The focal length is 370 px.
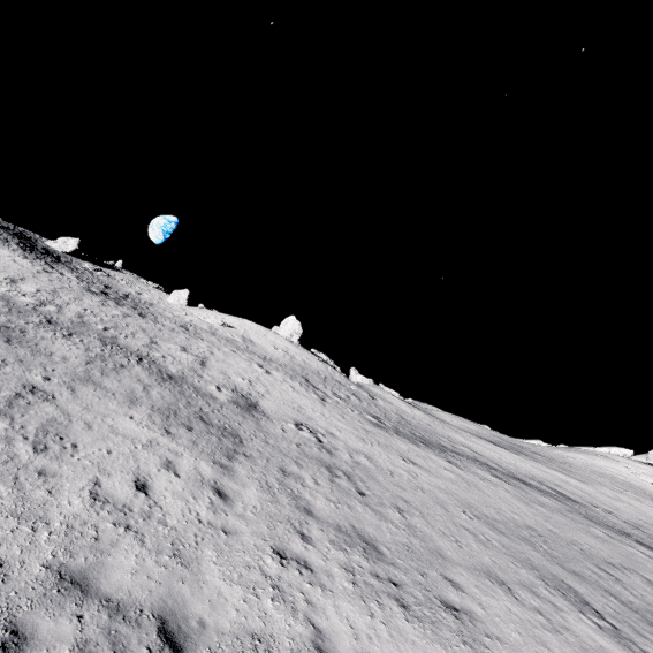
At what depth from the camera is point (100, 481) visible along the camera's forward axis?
8.28 metres

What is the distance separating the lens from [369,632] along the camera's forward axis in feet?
23.0

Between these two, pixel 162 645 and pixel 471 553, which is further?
pixel 471 553

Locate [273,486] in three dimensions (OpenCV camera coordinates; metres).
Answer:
(-1.60, 4.82, 11.07)

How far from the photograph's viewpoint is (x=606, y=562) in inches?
611

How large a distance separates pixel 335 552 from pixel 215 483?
361cm

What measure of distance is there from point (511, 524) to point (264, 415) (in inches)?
455

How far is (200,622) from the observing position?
19.3 ft

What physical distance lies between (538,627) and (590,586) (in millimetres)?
5175

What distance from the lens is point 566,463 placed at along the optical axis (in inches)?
1862

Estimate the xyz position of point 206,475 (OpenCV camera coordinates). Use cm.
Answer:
(-336, 418, 1029)

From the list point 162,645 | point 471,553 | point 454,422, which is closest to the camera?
point 162,645

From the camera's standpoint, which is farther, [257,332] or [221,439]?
[257,332]

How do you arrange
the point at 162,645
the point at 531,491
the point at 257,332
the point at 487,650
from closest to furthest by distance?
1. the point at 162,645
2. the point at 487,650
3. the point at 531,491
4. the point at 257,332

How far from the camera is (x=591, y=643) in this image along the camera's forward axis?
9.41m

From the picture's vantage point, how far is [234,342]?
3453 centimetres

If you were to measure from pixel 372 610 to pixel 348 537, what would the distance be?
236 centimetres

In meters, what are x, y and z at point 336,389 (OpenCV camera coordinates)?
(0.89, 5.68, 32.69)

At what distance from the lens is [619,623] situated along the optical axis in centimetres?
1092

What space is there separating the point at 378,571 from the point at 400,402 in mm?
36644

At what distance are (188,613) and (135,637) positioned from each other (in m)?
0.91

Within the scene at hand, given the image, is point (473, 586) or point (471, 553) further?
point (471, 553)

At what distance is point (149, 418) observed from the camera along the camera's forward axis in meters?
12.4
